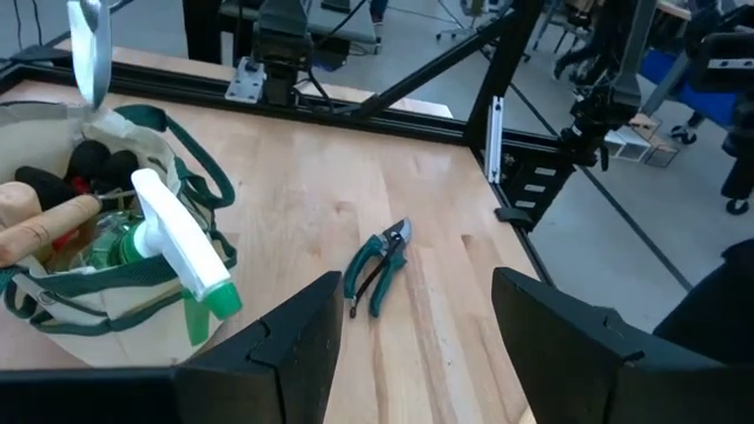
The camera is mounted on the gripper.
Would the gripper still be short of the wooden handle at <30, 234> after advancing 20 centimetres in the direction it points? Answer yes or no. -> No
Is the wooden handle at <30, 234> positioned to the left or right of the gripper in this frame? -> left
